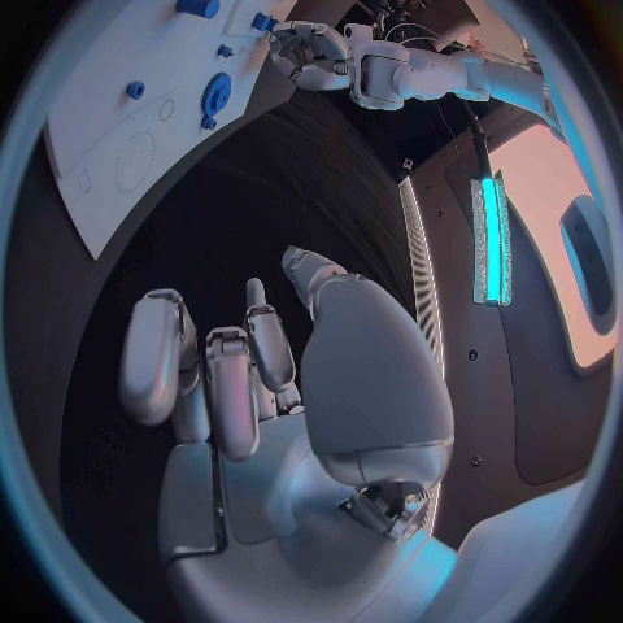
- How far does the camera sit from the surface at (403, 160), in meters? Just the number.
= 2.38
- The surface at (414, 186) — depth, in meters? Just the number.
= 2.28
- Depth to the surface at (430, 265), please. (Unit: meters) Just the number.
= 1.64
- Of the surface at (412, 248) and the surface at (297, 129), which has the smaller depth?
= surface at (297, 129)
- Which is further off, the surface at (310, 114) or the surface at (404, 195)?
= surface at (404, 195)
